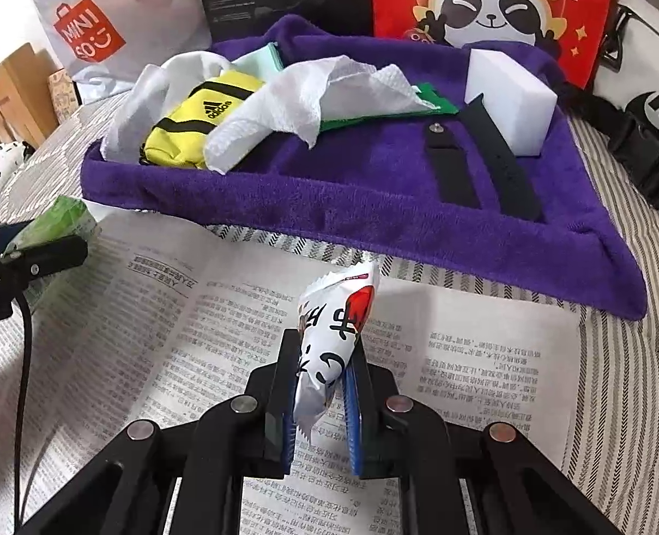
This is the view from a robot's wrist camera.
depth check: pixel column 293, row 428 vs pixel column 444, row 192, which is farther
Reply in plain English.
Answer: I think pixel column 444, row 192.
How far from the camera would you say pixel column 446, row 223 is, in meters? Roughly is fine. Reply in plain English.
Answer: 0.14 m from the camera.
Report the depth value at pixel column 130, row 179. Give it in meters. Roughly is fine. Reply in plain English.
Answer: It's 0.18 m away.
